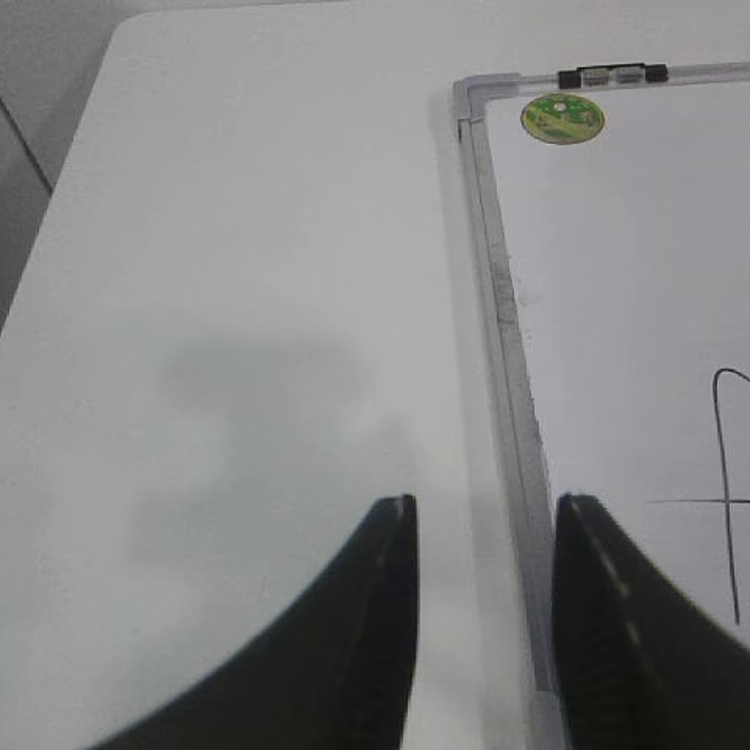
1. Could you tell me the side and height adjustment to line the gripper up with the round green sticker at column 563, row 116?
1) 5.6 centimeters to the left; 3.3 centimeters down
2) 5.6 centimeters to the right; 3.3 centimeters up
3) 5.6 centimeters to the right; 3.3 centimeters down
4) 5.6 centimeters to the left; 3.3 centimeters up
2
2. Would moving the gripper 20 centimeters in its pointing direction leave it still before the round green sticker at column 563, row 116?
1) No
2) Yes
2
